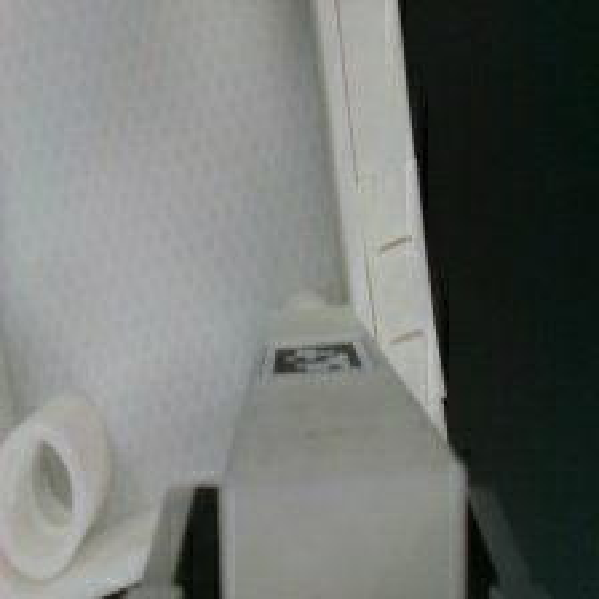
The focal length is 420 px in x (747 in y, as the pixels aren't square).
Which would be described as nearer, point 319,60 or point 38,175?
point 319,60

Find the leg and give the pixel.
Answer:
[335, 455]

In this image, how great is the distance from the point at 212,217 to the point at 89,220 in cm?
5.1

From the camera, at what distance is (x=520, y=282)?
17.3cm

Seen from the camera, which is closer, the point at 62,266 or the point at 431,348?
the point at 431,348

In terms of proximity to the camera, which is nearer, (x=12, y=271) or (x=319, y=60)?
(x=319, y=60)

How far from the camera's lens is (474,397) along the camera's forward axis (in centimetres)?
17.7

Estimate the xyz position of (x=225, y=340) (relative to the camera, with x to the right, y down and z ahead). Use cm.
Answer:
(-3.3, 1.1, 17.7)

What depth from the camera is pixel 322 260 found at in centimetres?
17.2

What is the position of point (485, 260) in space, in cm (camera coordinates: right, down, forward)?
(7.4, -0.8, 17.3)

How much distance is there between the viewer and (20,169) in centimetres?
17.4

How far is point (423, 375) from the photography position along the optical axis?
0.488 ft

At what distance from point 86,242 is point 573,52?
0.200m

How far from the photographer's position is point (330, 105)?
144 millimetres

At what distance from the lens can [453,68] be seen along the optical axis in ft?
0.550

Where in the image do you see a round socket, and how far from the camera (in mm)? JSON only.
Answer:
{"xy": [38, 488], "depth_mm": 171}

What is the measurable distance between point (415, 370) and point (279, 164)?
0.070 meters

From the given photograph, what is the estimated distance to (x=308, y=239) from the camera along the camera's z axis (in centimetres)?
17.2

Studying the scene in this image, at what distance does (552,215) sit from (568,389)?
0.136 feet
